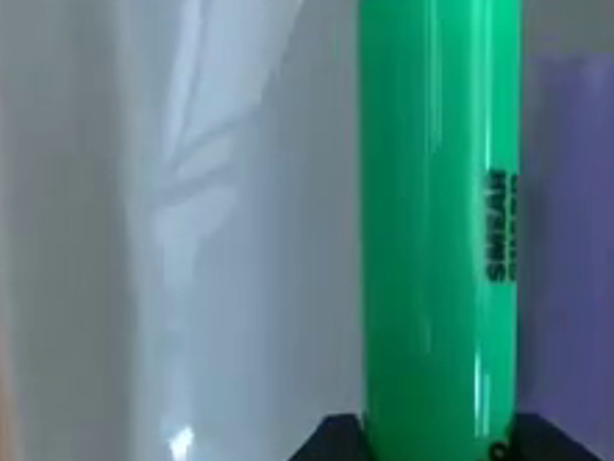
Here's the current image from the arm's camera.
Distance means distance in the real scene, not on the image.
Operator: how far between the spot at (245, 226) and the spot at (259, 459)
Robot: about 4.1 centimetres
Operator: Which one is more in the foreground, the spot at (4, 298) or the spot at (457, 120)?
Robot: the spot at (457, 120)
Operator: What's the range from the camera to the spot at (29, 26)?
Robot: about 15.8 centimetres
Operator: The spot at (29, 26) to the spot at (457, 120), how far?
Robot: about 9.3 centimetres
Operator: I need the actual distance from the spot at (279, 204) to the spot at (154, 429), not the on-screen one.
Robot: about 4.5 centimetres
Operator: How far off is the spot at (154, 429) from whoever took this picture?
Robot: about 15.7 centimetres
